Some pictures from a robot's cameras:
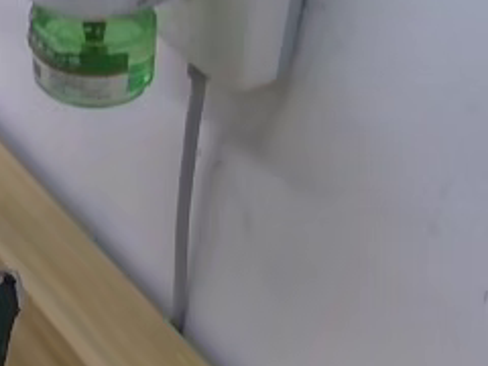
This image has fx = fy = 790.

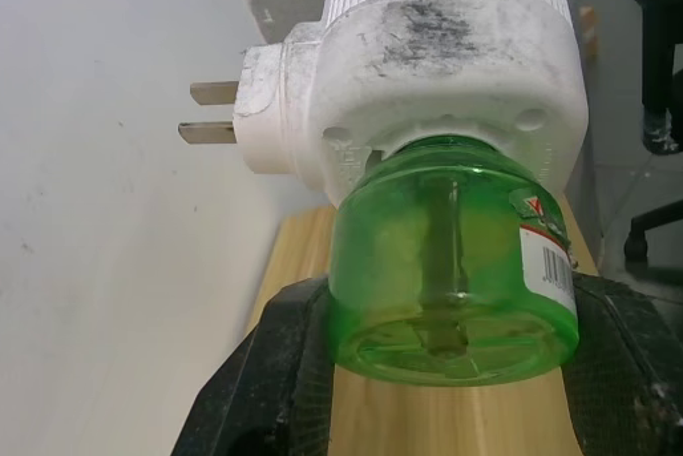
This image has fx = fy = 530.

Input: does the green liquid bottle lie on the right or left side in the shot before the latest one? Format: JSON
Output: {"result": "left"}
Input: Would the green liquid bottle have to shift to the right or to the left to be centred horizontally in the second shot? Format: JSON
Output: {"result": "left"}
